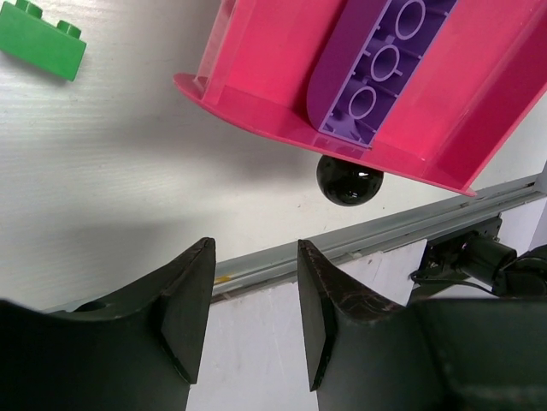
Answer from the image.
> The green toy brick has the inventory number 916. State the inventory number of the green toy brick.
916
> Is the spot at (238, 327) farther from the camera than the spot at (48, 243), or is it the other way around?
spot at (238, 327)
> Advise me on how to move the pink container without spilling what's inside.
Keep it level and move it slowly so the purple piece doesn't slide out.
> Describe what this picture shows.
A black two-fingered gripper is above a pale surface with a pink drawer-like container holding a purple piece, a shiny black ball beside it, and a green toy brick in the corner.
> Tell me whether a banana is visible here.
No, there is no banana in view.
